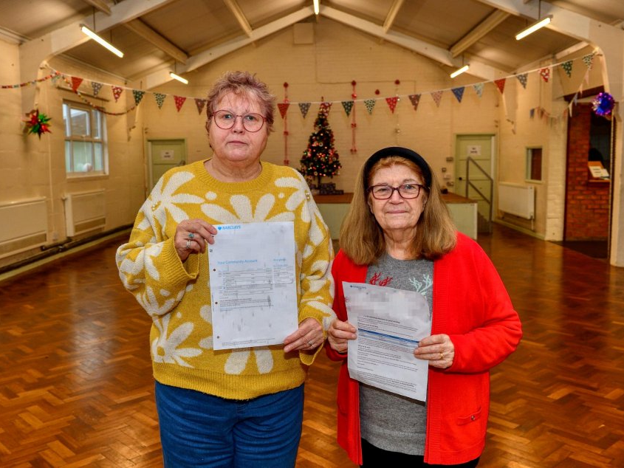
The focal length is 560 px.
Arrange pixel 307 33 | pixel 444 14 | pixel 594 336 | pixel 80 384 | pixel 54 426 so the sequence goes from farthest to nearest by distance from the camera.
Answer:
pixel 307 33 → pixel 444 14 → pixel 594 336 → pixel 80 384 → pixel 54 426

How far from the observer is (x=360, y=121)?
507 inches

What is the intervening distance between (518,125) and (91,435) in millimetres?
10553

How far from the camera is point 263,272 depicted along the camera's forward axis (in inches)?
53.5

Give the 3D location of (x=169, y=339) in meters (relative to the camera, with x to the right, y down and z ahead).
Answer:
(-0.36, 0.26, 1.41)

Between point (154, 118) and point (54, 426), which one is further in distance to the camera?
point (154, 118)

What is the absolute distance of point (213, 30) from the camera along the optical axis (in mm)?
11012

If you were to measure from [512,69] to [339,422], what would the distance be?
36.6ft

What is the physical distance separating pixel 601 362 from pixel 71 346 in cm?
394

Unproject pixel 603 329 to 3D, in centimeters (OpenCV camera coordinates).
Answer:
(243, 80, 473)

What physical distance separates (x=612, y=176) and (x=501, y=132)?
503cm

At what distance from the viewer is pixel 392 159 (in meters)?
1.53

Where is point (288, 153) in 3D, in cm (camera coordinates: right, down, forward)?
(-55, -187, 1302)

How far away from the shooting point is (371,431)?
1.53 metres

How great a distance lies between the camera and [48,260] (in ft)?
27.0

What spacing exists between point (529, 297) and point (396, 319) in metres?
4.90

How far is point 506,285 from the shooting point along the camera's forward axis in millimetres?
6392

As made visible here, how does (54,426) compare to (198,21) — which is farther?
(198,21)

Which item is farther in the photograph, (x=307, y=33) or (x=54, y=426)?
(x=307, y=33)

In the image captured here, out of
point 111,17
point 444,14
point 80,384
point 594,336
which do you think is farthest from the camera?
point 444,14

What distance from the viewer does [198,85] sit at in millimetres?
12870

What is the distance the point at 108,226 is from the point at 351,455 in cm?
1016

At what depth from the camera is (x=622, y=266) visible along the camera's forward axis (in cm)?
745
